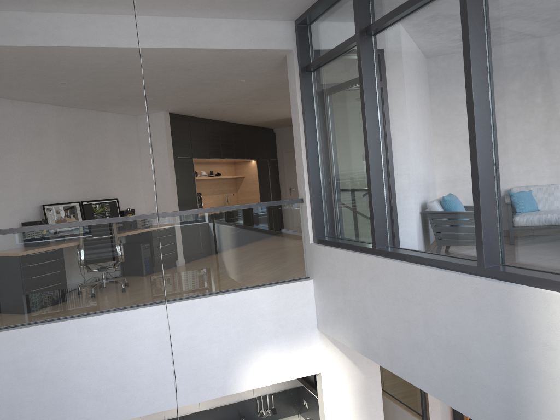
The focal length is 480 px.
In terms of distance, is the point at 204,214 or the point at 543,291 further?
the point at 204,214

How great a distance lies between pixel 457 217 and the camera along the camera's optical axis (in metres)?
3.33

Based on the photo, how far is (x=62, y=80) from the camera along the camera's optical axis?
562 centimetres

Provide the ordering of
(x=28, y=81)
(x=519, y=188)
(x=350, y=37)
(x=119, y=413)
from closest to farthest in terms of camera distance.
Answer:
(x=519, y=188) → (x=350, y=37) → (x=119, y=413) → (x=28, y=81)

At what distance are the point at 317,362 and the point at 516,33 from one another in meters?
3.88

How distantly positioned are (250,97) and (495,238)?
547cm

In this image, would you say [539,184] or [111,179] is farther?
[111,179]

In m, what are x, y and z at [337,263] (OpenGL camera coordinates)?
(0.56, -0.52, -4.74)

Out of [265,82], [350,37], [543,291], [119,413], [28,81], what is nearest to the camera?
[543,291]

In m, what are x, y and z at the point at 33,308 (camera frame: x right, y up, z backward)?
(-2.27, -0.91, -4.46)

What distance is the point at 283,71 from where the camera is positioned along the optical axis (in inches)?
243

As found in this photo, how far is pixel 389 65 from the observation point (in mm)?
3886

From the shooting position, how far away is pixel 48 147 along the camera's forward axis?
271 inches

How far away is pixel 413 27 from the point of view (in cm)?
355

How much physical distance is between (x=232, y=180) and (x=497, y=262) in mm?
8952

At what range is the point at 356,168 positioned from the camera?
4.54 m

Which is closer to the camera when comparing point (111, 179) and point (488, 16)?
point (488, 16)

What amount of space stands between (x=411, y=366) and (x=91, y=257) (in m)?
3.04

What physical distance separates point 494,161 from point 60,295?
152 inches

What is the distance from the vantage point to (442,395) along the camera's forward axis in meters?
3.41

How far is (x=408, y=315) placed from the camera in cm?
370

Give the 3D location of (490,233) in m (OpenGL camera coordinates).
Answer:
(1.29, -0.15, -2.97)

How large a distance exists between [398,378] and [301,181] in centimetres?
386
